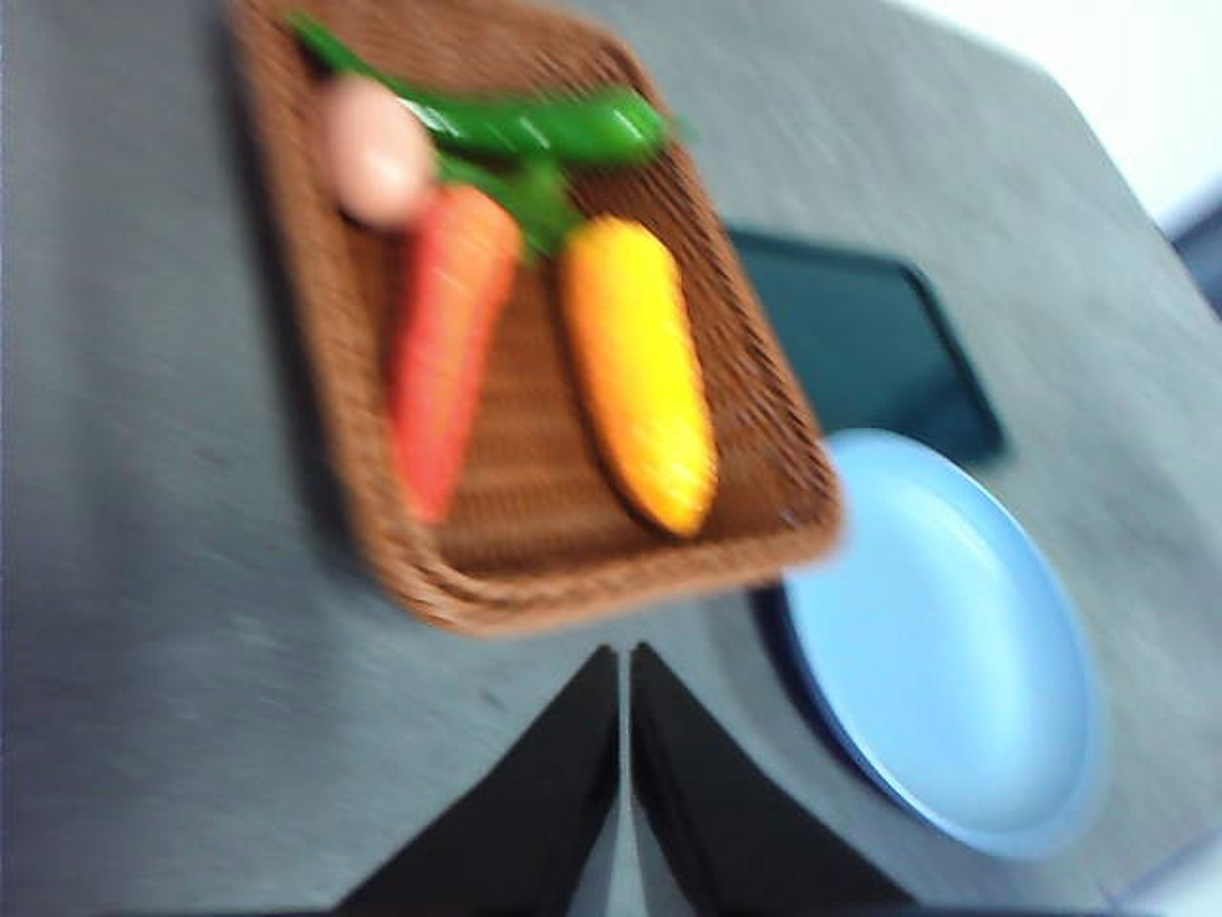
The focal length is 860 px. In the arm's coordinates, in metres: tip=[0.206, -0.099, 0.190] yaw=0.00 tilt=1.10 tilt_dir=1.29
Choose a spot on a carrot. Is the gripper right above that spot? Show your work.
Carrot: pixel (449, 344)
Spot straight below the gripper: (329, 912)
Offset right in the picture: about -0.006 m (measured in the arm's xy plane; from this camera angle, the point appears right of the landing spot)
Offset up in the picture: about 0.175 m
Picture right, in the arm's axes = (cos(yaw), sin(yaw)) = (cos(0.00), sin(0.00)) = (1.000, 0.000)
Picture up, in the arm's axes = (-sin(yaw), cos(yaw)) = (0.000, 1.000)
Move = offset right * picture right + offset up * picture up = -0.006 * (1.000, 0.000) + 0.175 * (0.000, 1.000) = (-0.006, 0.175) m
New position = tip + move = (0.206, -0.099) + (-0.006, 0.175) = (0.200, 0.076) m
Distance to move = sqrt((-0.006)^2 + 0.175^2) = 0.175 m
Lined up (within 0.02 m)? 0.175 >= 0.02, so no
